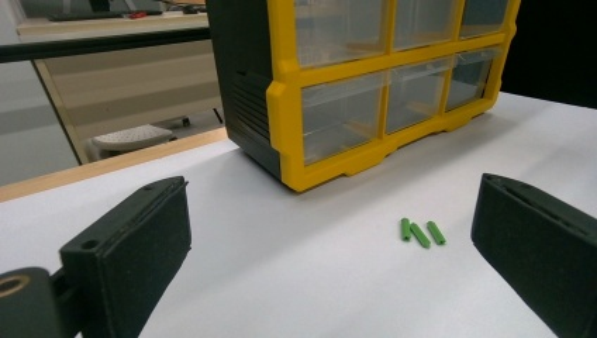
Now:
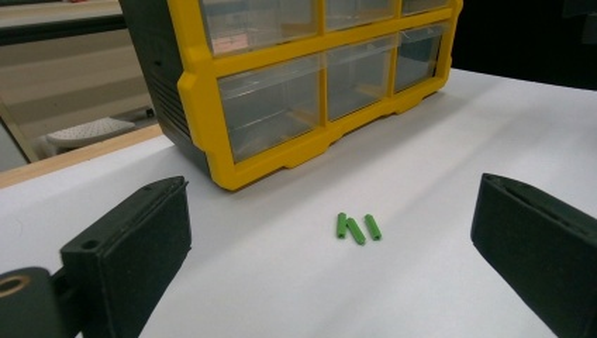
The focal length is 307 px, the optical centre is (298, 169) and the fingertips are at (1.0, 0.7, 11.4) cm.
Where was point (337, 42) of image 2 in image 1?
[400, 62]
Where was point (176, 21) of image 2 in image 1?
[274, 36]
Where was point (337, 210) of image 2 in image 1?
[400, 215]
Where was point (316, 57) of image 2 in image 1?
[381, 73]
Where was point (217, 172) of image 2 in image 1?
[288, 173]
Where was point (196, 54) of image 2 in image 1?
[288, 66]
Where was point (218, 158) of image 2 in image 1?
[292, 160]
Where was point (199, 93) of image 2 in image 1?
[285, 100]
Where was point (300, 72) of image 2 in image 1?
[367, 87]
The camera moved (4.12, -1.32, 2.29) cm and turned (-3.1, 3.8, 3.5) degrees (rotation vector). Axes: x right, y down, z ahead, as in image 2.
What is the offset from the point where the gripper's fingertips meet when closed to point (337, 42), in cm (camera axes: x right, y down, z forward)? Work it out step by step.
Same point in image 1: (400, 62)
Lens distortion: small
Corrected for the turn = (400, 62) rotated by (3.1, -3.8, -3.5) degrees = (373, 40)
Shift in x = 373 - 337 = 36 px
Pixels from centre = 373 - 298 = 75 px
Depth = (focal length · move right - pixels from centre · move ahead) / shift = (307 · 4.12 - 75 · 2.29) / 36 = (1264.84 - 171.75) / 36 = 1093.09 / 36 = 30.4 cm
Right of the camera = (x - centre x) · depth / focal length = (337 - 298) · 30.4 / 307 = 3.9 cm
Down from the camera = (y - centre y) · depth / focal length = (42 - 169) · 30.4 / 307 = -12.6 cm
From the fingertips = (right, down, depth) - fingertips = (3.9, -12.6, 30.4) - (1.0, 0.7, 11.4) = (2.9, -13.3, 19.0) cm
Is that point where the fingertips would close? no
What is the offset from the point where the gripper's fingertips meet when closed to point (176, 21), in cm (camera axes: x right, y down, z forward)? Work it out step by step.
Same point in image 1: (274, 36)
Lens distortion: small
Corrected for the turn = (274, 36) rotated by (3.1, -3.8, -3.5) degrees = (244, 17)
Shift in x = 244 - 176 = 68 px
Pixels from centre = 244 - 298 = -54 px
Depth = (focal length · move right - pixels from centre · move ahead) / shift = (307 · 4.12 - (-54) · 2.29) / 68 = (1264.84 - (-123.66)) / 68 = 1388.5 / 68 = 20.4 cm
Right of the camera ≈ -8.2 cm
Down from the camera ≈ -9.9 cm
From the fingertips = (right, down, depth) - fingertips = (-8.2, -9.9, 20.4) - (1.0, 0.7, 11.4) = (-9.2, -10.6, 9.0) cm
Is that point where the fingertips would close? no
